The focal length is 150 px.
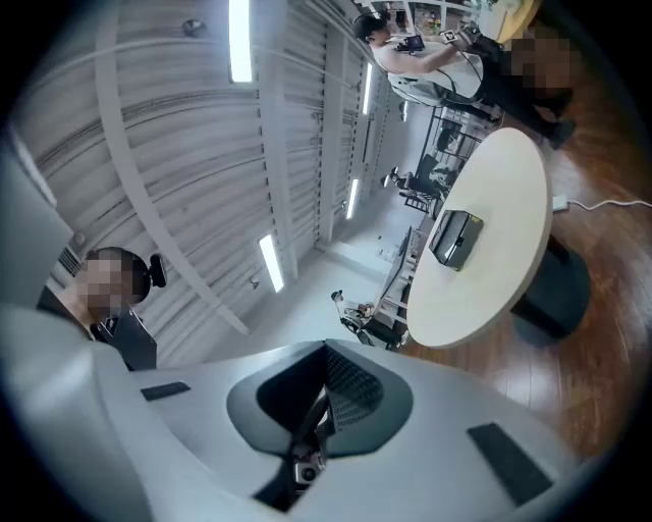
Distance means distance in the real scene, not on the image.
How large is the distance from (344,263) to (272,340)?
265.7 cm

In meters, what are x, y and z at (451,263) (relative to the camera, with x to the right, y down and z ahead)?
(0.414, 0.018, 0.415)

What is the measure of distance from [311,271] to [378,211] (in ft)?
11.25

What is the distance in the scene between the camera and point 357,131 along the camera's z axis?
3.58 metres

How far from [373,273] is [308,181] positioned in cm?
277.0

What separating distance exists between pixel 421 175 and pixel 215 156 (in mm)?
2378

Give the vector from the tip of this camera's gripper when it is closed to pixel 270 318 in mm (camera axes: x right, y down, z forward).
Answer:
(-1122, 1201, 2837)

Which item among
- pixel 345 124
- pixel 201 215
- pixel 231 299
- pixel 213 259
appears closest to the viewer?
pixel 201 215

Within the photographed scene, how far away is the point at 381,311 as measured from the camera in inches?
95.48

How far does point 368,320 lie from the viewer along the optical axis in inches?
99.00

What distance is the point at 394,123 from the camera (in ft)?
12.33

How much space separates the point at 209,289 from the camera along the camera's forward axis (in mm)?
1594

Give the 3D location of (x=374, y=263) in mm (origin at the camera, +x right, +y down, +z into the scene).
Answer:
(1336, 149, 4022)

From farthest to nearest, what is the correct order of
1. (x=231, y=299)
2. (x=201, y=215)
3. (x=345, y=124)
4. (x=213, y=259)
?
1. (x=345, y=124)
2. (x=231, y=299)
3. (x=213, y=259)
4. (x=201, y=215)

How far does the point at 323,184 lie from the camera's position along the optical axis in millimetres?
3341

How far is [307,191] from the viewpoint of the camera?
10.081 feet

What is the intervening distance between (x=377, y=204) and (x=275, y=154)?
179.00 inches

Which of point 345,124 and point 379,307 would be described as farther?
point 345,124

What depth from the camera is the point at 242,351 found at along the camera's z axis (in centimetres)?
240.8

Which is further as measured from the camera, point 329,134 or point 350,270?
point 350,270

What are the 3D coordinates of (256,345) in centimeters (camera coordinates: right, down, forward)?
(-130.8, 165.7, 253.6)

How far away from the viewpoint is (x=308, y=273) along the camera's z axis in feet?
12.72

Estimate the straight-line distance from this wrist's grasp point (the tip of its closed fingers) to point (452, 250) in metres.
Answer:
0.53

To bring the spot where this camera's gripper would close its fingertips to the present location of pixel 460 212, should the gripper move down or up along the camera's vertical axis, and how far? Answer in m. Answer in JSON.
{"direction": "up", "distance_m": 0.209}

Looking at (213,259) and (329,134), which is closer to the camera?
(213,259)

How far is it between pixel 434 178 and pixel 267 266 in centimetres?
228.6

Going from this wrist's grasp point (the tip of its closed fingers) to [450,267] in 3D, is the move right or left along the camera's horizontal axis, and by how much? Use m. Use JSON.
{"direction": "right", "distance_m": 0.425}
